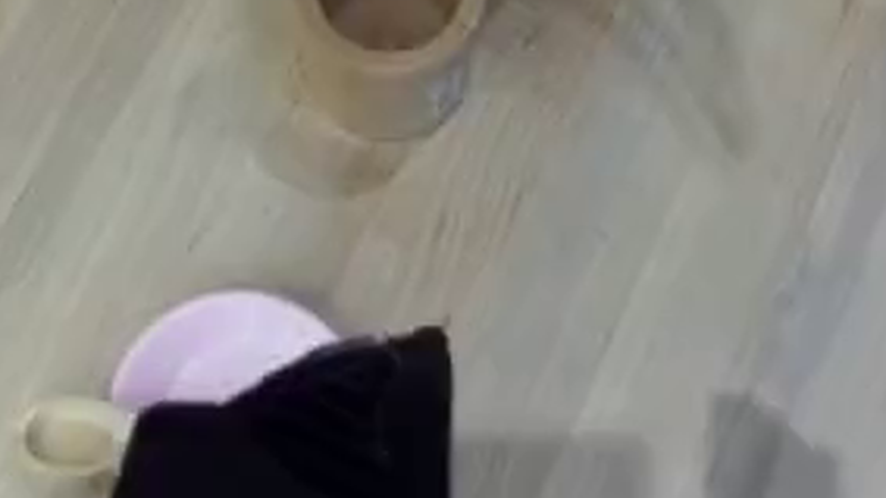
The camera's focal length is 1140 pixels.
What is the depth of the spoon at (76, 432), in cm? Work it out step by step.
Physical size ≈ 2.4 cm
Edges: (76, 399), (76, 477)
Apparent size = 477 - 399 = 78 px
Distance from the camera = focal length * physical size / apparent size = 1140 * 2.4 / 78 = 35.1 cm
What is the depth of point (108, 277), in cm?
37.2
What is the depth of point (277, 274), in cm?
37.6
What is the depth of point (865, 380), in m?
0.381
